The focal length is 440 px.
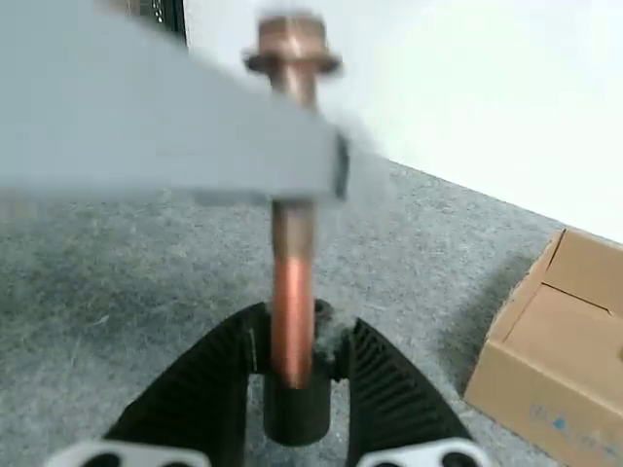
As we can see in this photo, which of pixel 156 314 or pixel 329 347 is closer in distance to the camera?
pixel 329 347

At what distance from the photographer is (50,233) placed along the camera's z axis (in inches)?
14.36

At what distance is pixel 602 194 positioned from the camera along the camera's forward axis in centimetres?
41.4

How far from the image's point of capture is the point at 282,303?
10.8cm

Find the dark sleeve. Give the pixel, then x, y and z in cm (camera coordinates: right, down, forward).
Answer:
(294, 417), at (-0.7, 4.7, 11.2)

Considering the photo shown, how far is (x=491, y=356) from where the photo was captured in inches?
9.01

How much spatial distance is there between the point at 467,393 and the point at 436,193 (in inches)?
10.52

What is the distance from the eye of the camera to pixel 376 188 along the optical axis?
476mm

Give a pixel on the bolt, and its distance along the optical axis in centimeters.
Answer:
[293,293], 10.7 centimeters

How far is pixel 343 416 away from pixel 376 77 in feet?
1.310

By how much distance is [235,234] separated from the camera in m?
0.381

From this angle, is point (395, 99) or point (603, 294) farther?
point (395, 99)

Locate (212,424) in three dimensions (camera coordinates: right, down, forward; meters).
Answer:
(-0.021, 0.036, 0.083)

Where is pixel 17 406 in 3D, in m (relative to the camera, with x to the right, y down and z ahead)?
(-0.163, 0.092, 0.233)

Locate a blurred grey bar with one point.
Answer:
(166, 127)

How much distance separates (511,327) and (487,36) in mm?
283

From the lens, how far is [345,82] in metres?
0.547

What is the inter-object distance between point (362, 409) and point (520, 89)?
1.377 feet

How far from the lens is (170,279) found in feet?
1.067

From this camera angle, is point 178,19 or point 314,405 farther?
point 178,19
